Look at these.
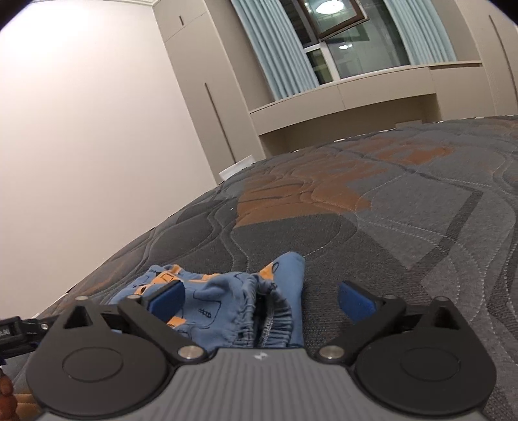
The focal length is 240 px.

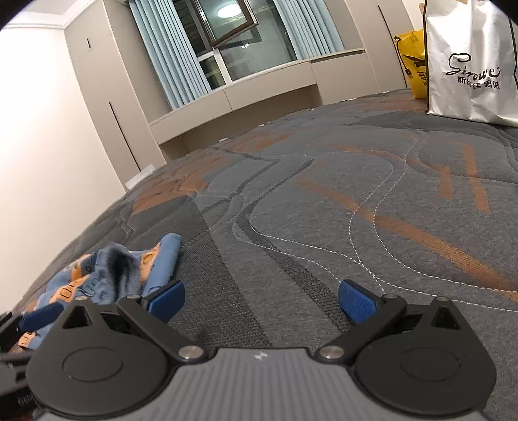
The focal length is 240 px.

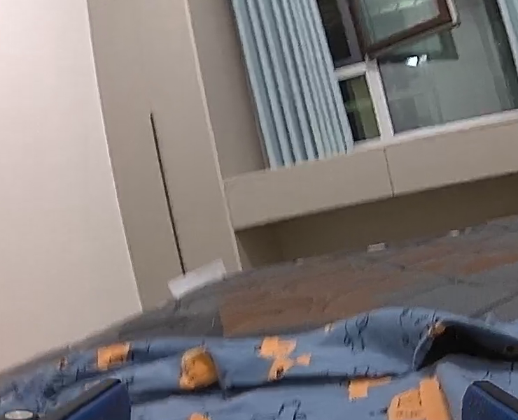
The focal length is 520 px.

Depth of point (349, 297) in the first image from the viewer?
Approximately 0.116 m.
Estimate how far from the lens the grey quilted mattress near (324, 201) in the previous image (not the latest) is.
Approximately 0.280 m.
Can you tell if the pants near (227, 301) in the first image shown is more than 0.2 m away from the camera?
No.
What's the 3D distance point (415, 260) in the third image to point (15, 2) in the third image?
Approximately 1.995 m.
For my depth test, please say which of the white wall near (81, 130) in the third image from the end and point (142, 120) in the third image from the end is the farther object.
Point (142, 120) in the third image from the end.
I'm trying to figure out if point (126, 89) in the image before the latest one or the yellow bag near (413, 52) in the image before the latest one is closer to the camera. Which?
The yellow bag near (413, 52) in the image before the latest one.
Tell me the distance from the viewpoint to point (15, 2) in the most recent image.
Approximately 2.005 m.
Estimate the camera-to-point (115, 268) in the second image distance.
Approximately 0.214 m.
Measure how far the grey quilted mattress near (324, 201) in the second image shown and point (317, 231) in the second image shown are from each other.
Approximately 0.061 m.
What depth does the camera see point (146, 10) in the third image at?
Approximately 2.337 m.
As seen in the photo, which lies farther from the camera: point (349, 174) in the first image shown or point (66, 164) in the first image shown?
Point (66, 164) in the first image shown.
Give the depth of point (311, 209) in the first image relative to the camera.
Approximately 0.407 m.
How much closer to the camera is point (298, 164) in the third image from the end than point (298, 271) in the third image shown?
0.503 m.
